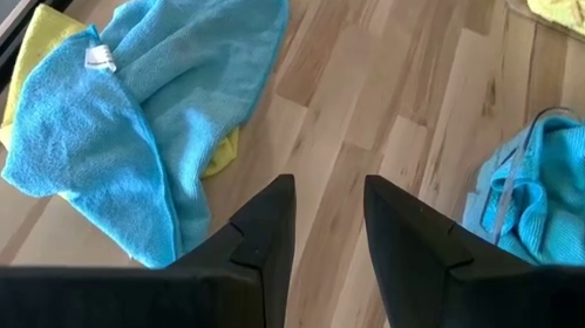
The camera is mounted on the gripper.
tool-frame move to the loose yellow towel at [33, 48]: 26cm to the left / 1cm up / 25cm forward
